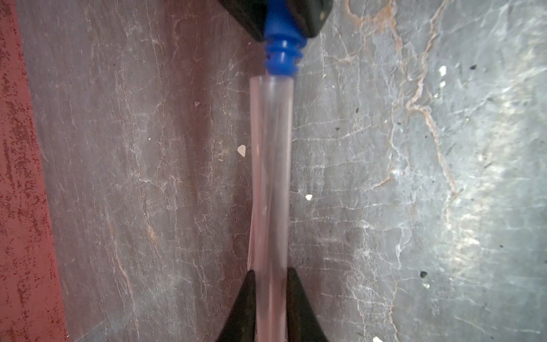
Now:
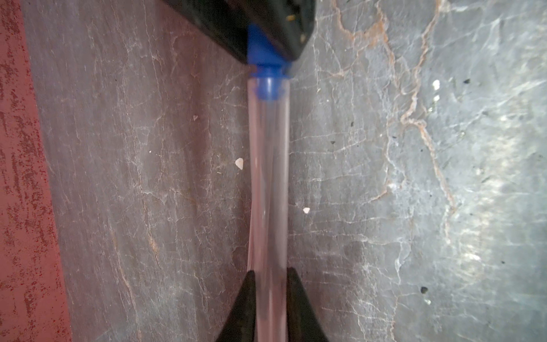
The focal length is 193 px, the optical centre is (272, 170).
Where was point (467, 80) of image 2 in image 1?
[474, 66]
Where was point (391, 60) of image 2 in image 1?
[399, 45]
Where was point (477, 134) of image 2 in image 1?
[481, 120]
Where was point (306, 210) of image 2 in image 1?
[308, 197]
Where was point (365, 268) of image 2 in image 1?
[366, 253]
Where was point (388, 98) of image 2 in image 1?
[394, 84]
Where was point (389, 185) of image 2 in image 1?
[392, 171]
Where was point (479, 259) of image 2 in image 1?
[478, 243]
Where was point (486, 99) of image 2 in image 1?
[492, 85]
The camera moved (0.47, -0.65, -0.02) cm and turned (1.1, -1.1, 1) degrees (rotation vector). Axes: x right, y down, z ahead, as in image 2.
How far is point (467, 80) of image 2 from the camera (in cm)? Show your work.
Same point in image 1: (474, 66)
Lens distortion: small, but non-square pixels can throw off triangulation
Depth ≈ 8.9 cm
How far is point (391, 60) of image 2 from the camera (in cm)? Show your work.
Same point in image 1: (399, 45)
Lens distortion: small, but non-square pixels can throw off triangulation
Depth ≈ 10.2 cm
